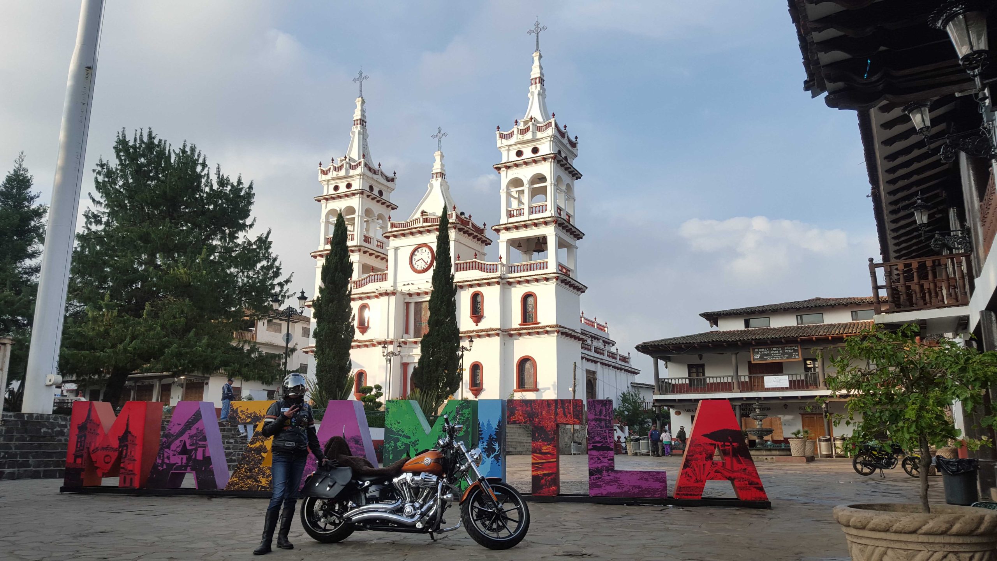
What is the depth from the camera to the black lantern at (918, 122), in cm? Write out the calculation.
Edges: (924, 102), (924, 138)
Physical span across the view ≈ 34.2 cm
Span in the image = 138 − 102 = 36 px
Focal length ≈ 710 px
Distance = focal length × physical span ÷ span in the image = 710 × 34.2 ÷ 36 = 674.5 cm
